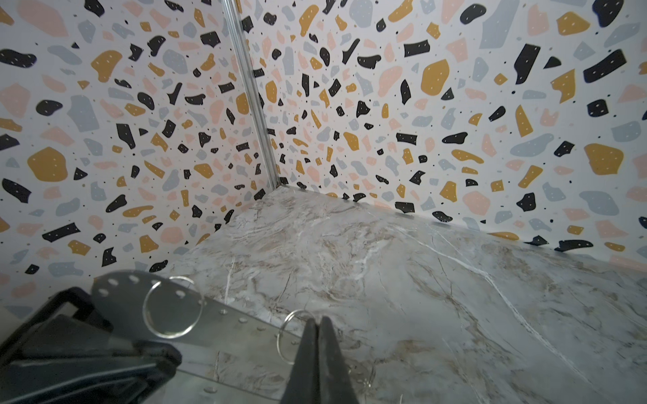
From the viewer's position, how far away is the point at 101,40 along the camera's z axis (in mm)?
501

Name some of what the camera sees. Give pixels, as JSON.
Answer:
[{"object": "thin wire ring", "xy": [278, 343]}, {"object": "key ring", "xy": [146, 315]}]

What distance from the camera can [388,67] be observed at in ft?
1.752

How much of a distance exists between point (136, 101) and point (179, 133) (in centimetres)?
11.5

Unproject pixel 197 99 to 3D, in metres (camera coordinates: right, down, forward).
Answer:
(-0.362, -0.283, 0.677)

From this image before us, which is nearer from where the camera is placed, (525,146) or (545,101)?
(545,101)

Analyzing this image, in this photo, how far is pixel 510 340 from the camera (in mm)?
353

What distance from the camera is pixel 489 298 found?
41.3 centimetres

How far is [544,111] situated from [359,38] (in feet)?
1.316

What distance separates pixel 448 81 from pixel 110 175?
0.807 meters

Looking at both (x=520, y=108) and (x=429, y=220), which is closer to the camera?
(x=520, y=108)

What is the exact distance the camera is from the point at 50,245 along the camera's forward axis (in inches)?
19.33

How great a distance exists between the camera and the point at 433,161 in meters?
0.570

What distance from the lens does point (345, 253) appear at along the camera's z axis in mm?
556

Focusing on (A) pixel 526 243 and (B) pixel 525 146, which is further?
(A) pixel 526 243

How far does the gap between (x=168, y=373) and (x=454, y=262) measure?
52.5 cm

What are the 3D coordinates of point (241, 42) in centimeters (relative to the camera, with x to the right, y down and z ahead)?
(-24.4, -46.9, 71.9)

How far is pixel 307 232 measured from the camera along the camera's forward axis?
64.8 centimetres
